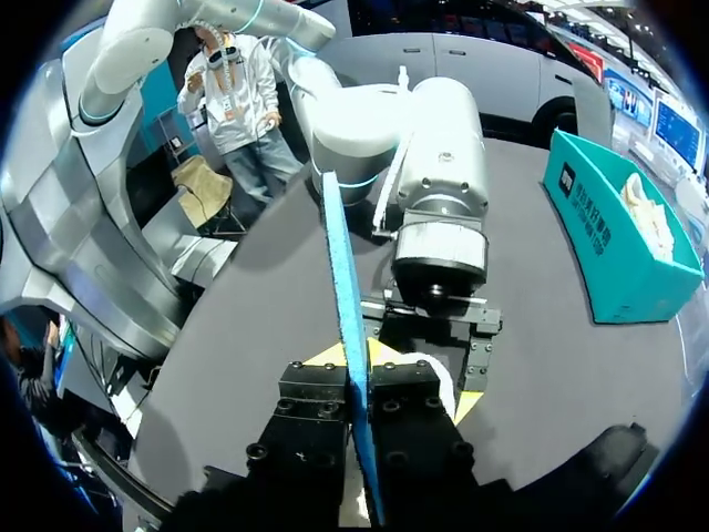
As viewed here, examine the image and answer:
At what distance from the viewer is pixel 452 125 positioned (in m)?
0.205

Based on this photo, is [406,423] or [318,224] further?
[318,224]

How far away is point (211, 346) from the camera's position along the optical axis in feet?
0.893

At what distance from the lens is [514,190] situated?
41.1cm

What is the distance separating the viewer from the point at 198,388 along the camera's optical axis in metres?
0.227

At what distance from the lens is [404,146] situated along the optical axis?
22.8 centimetres

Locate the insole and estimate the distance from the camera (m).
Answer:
[346,300], 0.097 m

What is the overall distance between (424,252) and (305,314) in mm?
207

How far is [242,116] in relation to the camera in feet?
3.152

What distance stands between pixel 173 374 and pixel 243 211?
1.721 metres

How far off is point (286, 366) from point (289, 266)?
0.159 m

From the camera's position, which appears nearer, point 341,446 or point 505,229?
point 341,446

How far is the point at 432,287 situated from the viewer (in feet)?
0.496

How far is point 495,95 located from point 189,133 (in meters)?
2.813

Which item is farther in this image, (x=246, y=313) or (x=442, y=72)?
(x=442, y=72)

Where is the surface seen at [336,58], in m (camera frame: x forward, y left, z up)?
(1.695, 0.227, 1.932)

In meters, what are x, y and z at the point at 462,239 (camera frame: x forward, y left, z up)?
(0.134, -0.063, 0.009)

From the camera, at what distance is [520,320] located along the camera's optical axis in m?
0.235
